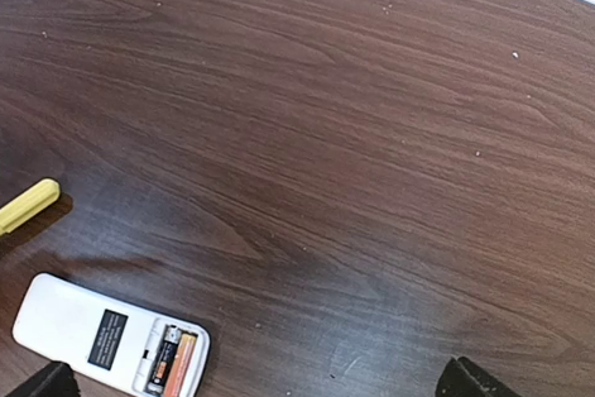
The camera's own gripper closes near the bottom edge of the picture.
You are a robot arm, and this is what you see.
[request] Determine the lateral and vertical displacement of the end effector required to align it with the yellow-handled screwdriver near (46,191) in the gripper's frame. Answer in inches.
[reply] You'd move 6.4 inches to the left and 2.2 inches down.
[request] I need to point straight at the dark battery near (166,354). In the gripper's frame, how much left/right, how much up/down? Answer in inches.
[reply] To line the gripper up with the dark battery near (166,354) in its own frame, it should move 2.1 inches to the left and 4.4 inches down.
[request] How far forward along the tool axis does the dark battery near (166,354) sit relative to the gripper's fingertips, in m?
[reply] The dark battery near (166,354): 0.107 meters.
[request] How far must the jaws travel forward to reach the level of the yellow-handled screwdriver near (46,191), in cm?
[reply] That'd be 20.9 centimeters.
